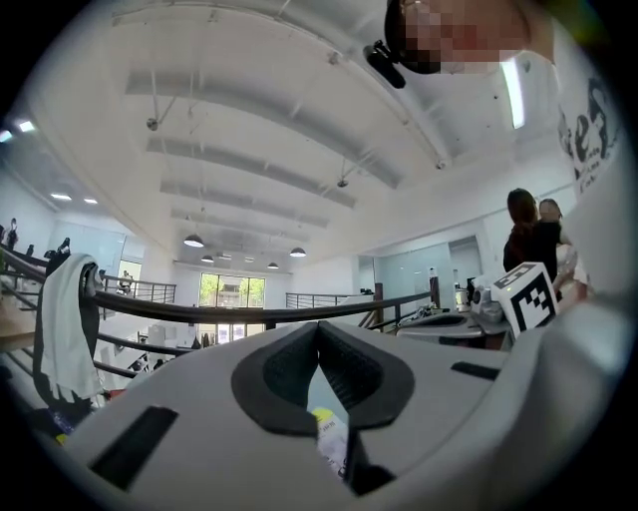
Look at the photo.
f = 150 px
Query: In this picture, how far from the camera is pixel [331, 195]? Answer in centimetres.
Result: 431.8 centimetres
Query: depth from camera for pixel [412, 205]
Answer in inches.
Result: 134.5 inches
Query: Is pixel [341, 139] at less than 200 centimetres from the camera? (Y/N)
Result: N
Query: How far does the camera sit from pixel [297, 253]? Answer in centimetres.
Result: 506.1 centimetres
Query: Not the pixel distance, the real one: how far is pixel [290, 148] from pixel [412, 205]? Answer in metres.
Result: 3.217 metres
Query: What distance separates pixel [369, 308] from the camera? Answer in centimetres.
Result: 128.4 centimetres
